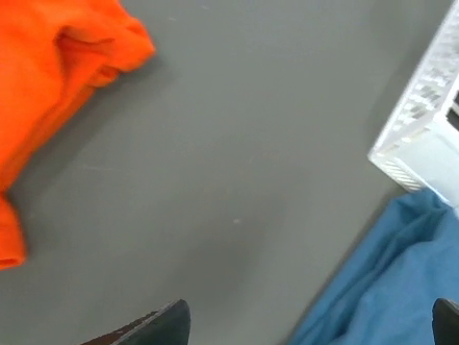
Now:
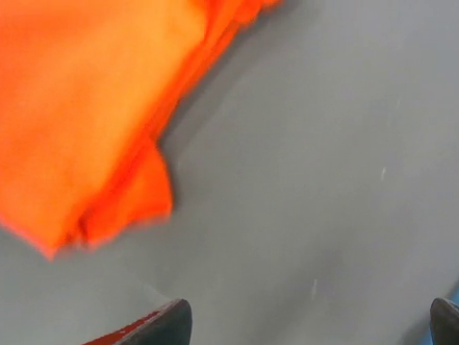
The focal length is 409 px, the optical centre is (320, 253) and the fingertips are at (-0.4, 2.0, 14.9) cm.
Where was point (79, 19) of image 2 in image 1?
out of view
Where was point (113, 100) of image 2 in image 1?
out of view
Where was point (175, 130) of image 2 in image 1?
[25, 184]
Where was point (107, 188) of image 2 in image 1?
out of view
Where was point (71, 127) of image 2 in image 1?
out of view
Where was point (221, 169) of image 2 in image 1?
[77, 220]
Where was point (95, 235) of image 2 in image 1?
out of view
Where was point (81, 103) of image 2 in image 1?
out of view
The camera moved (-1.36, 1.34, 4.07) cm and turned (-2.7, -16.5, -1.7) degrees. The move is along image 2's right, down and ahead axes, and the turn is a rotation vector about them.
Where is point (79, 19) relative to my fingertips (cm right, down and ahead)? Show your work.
Same point in image 1: out of view, so can't triangulate
Depth by eye ≈ 20.7 cm
Right of the camera ≈ -12.4 cm
Down from the camera ≈ -12.0 cm
From the fingertips = (right, down, depth) − fingertips = (-12.4, -12.0, 20.7) − (-0.4, 2.0, 14.9) = (-12.0, -14.0, 5.8) cm
Between the fingers? no
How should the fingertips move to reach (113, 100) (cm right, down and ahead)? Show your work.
Same point in image 1: out of view, so can't triangulate
Depth by eye ≈ 21.0 cm
Right of the camera = (x − centre x) × depth / focal length = (113 − 320) × 21.0 / 409 = -10.6 cm
Down from the camera = (y − centre y) × depth / focal length = (100 − 253) × 21.0 / 409 = -7.9 cm
From the fingertips = (right, down, depth) − fingertips = (-10.6, -7.9, 21.0) − (-0.4, 2.0, 14.9) = (-10.2, -9.9, 6.1) cm
Between the fingers? no
